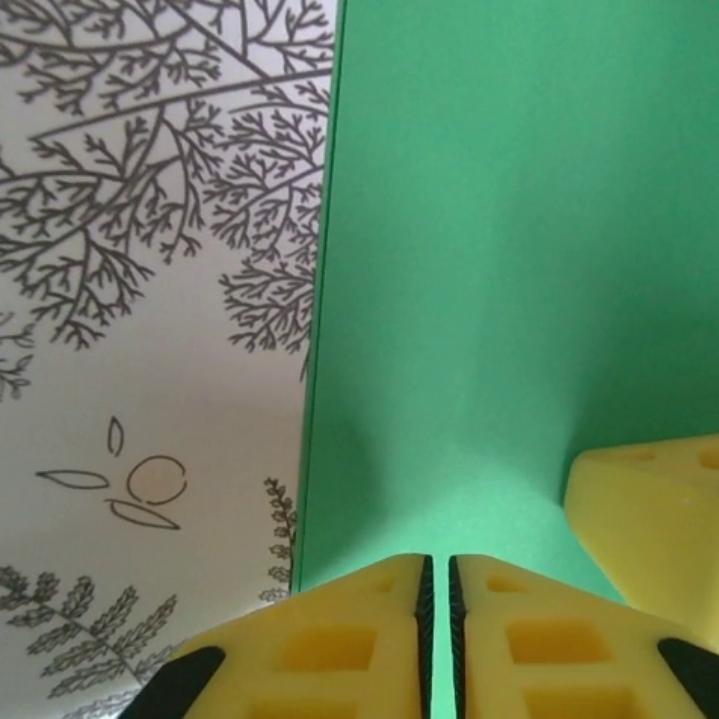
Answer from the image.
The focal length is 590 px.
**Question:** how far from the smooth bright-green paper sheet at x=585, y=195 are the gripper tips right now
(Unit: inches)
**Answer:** 2.7 in

